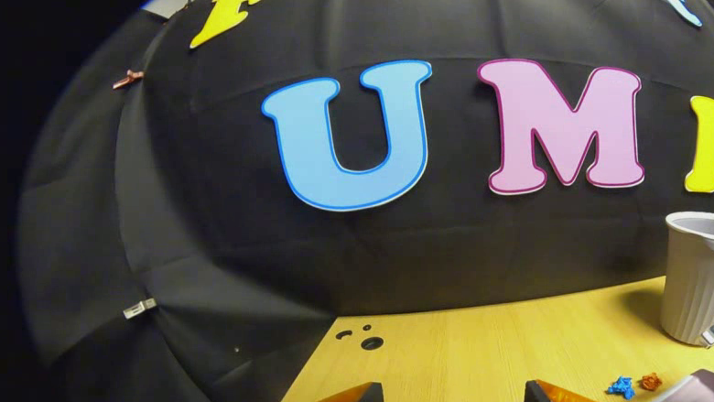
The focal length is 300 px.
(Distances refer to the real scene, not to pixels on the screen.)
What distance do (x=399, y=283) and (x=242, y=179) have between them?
0.462 metres

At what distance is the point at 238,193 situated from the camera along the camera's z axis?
67.1cm

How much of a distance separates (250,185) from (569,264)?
761 millimetres

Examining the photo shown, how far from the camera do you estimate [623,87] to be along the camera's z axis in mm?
381

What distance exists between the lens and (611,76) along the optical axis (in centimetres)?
38.5

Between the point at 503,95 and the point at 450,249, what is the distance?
0.375 m

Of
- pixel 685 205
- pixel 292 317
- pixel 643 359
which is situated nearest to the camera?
pixel 643 359

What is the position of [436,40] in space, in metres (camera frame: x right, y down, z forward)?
(0.119, -0.361, 0.480)

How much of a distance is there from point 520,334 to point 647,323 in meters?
0.302

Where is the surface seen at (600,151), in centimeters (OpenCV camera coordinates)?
(47.0, -14.3, 43.7)

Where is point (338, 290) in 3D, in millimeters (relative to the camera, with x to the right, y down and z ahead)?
(-53, 241, 680)

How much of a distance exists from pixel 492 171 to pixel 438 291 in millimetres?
329

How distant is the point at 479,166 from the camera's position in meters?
0.524

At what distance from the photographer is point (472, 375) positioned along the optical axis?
397 mm

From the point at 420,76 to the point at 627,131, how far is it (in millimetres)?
447

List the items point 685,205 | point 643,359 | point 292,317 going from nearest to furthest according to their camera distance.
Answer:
point 643,359 < point 685,205 < point 292,317

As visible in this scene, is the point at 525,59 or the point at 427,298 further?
the point at 427,298

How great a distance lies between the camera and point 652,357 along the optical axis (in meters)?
0.237

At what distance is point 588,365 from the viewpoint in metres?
0.305

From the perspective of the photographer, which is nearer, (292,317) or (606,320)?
(606,320)

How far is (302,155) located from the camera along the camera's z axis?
59.6 centimetres

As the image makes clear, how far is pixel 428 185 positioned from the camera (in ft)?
1.842
